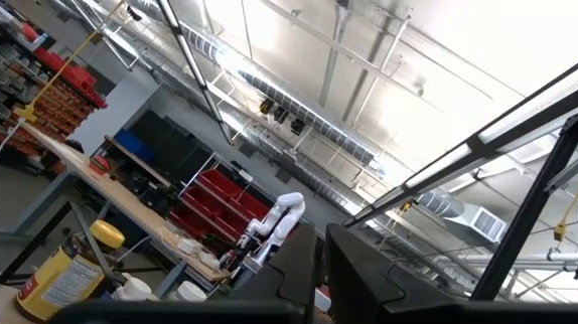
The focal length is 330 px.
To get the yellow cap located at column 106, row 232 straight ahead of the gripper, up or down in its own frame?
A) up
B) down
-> B
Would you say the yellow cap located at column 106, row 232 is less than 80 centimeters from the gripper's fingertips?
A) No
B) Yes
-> B
